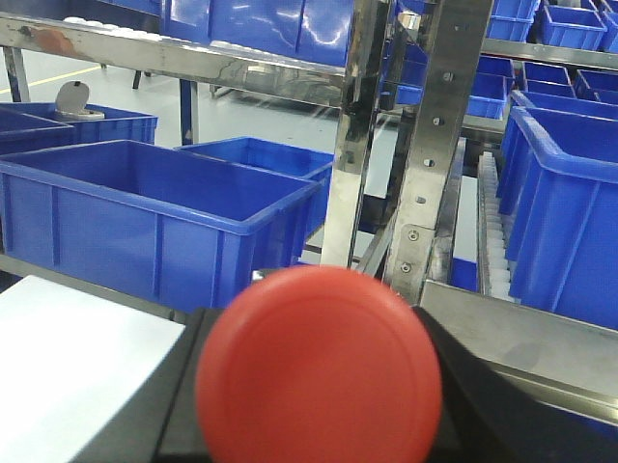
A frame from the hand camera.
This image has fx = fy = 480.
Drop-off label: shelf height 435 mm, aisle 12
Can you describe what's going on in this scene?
Several blue plastic bins sit on and around a metal frame with upright posts and horizontal rails. A blurry, rounded red object with dark parts on either side fills the bottom centre, close to the camera. A plain white surface is visible at the lower left.
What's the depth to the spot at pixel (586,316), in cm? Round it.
46 cm.
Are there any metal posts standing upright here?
Yes, there are upright metal posts near the middle of the view.
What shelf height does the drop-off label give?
The label gives a shelf height of 435 mm.
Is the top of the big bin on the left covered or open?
The top of the big bin on the left is open.
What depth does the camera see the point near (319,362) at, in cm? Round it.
8 cm.
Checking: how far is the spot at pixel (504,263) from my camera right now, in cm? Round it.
61 cm.
